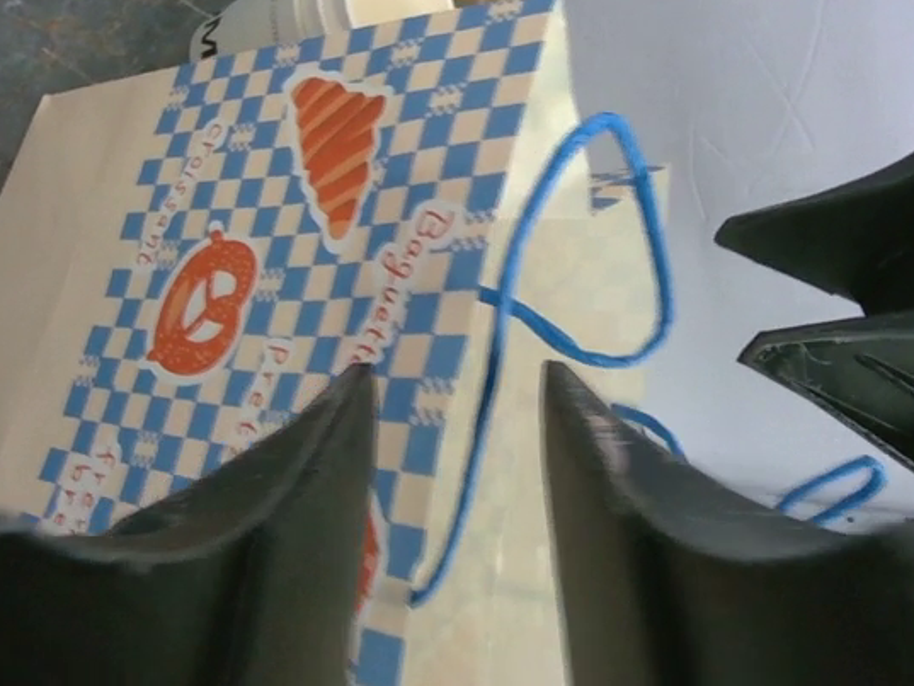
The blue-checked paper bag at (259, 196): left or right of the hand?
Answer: Left
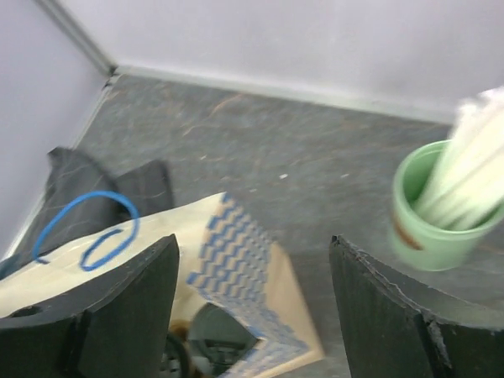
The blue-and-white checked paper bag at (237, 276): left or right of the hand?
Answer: Left
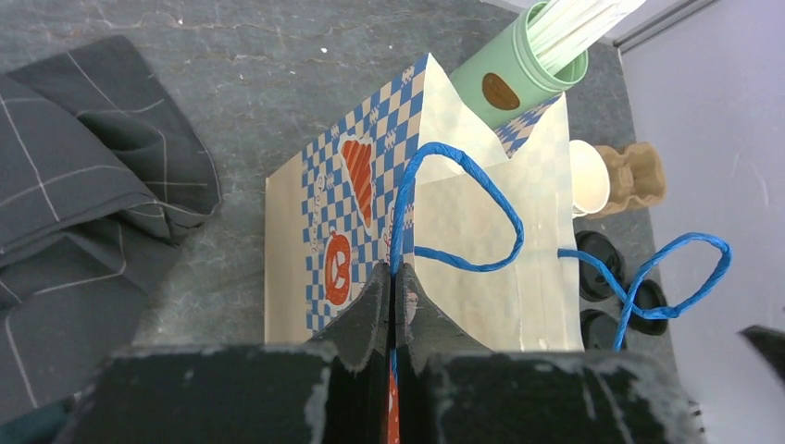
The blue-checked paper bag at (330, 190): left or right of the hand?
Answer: Left
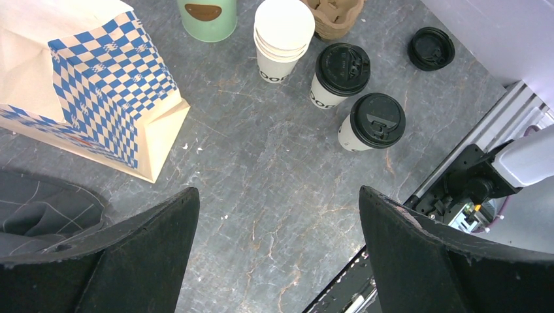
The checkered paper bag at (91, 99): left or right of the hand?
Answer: Left
